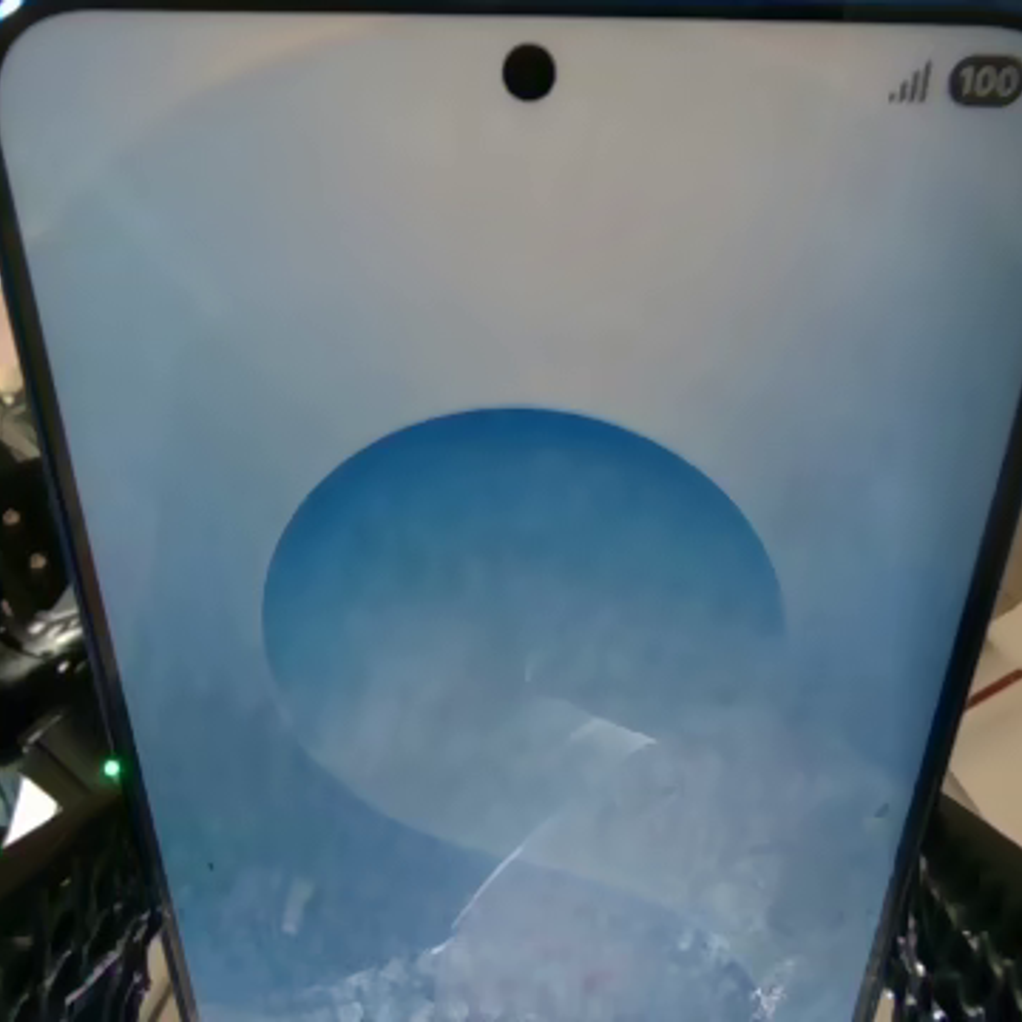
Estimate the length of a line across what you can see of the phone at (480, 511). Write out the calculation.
True size ≈ 7.8 cm
Edges: (61, 511), (1014, 511)
Apparent size = 1014 − 61 = 953 px
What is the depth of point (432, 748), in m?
0.084
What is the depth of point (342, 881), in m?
0.090
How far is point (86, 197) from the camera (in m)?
0.066
